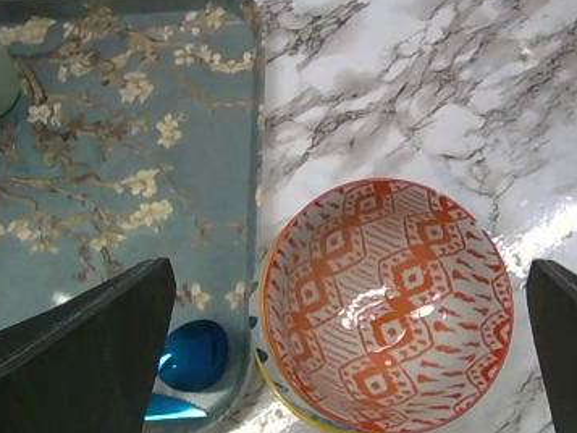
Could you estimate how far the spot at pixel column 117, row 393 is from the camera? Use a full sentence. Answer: Measured from the camera, the spot at pixel column 117, row 393 is 4.9 inches away.
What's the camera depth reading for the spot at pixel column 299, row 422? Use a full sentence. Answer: In this image, the depth of the spot at pixel column 299, row 422 is roughly 14.3 inches.
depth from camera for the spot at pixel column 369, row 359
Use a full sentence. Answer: The estimated depth of the spot at pixel column 369, row 359 from the camera is 12.7 inches.
